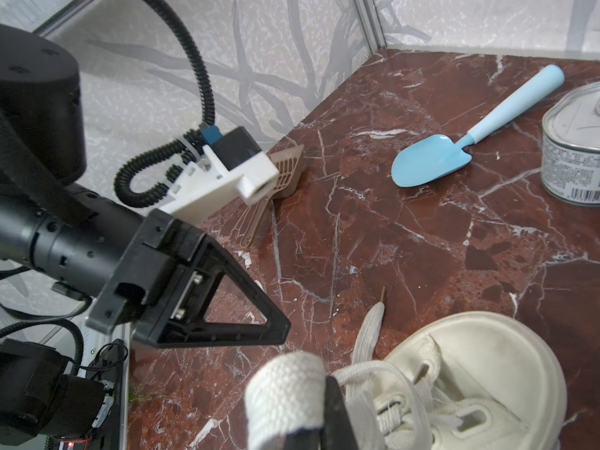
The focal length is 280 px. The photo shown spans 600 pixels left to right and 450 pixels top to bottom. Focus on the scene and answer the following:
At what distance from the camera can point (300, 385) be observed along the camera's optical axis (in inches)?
2.96

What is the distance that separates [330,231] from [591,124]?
266mm

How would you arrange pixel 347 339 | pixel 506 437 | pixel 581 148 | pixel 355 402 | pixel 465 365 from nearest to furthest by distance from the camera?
1. pixel 355 402
2. pixel 506 437
3. pixel 465 365
4. pixel 581 148
5. pixel 347 339

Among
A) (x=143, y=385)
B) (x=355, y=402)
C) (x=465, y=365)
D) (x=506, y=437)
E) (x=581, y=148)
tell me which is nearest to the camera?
(x=355, y=402)

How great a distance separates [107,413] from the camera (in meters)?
0.39

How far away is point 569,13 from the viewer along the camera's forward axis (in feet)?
1.10

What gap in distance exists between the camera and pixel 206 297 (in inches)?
7.28

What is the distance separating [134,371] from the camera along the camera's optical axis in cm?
43.3

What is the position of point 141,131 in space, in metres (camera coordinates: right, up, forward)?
(-0.306, 0.169, 0.567)

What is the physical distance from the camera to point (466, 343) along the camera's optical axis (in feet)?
0.59

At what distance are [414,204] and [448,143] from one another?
0.286 ft

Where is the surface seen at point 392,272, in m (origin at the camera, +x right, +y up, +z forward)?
(0.099, -0.048, 0.294)

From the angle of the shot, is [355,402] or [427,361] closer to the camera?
[355,402]

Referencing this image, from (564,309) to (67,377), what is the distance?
1.791 ft

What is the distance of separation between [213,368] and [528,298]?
0.34 m

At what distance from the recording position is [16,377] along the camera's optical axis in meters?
0.32

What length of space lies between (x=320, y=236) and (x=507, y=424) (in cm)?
26.4

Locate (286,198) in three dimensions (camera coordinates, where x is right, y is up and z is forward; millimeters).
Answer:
(-21, 41, 477)

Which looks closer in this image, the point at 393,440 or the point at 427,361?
the point at 393,440

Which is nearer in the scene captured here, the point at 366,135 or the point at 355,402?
the point at 355,402

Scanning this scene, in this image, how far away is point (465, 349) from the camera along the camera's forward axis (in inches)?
7.03

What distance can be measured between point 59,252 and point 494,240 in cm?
33.3

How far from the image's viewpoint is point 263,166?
8.14 inches
